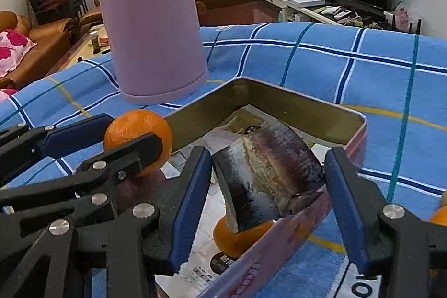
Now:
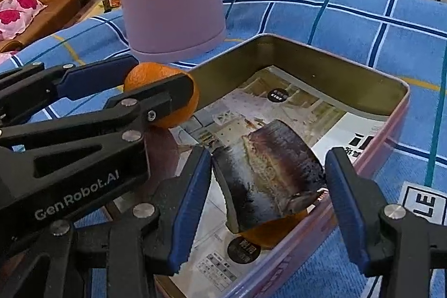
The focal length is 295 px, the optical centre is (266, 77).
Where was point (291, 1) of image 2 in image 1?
[265, 42]
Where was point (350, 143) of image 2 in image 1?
hidden
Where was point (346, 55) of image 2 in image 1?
[314, 92]
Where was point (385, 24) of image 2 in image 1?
[352, 59]
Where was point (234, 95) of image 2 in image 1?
[214, 133]
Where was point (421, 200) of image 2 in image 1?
hidden
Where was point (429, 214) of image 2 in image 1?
hidden
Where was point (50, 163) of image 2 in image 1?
moved
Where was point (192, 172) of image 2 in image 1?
on the gripper
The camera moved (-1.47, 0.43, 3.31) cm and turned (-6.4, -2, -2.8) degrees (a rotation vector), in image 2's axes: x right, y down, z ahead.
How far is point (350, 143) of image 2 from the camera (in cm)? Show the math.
Same point in image 1: hidden, so can't triangulate
Depth by eye ≈ 21.0 cm
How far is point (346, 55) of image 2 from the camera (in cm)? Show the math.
Same point in image 1: (314, 92)
Lens distortion: small
Without the rotation = (314, 92) rotated by (6.4, 2, 2.8) degrees = (325, 62)
Disparity in x = 325 - 346 = -21 px
Pixels from centre = 325 - 266 = 59 px
Depth = (focal length · move right - pixels from centre · move ahead) / disparity = (295 · (-1.47) - 59 · 3.31) / (-21) = (-433.65 - 195.29) / (-21) = -628.94 / (-21) = 29.9 cm
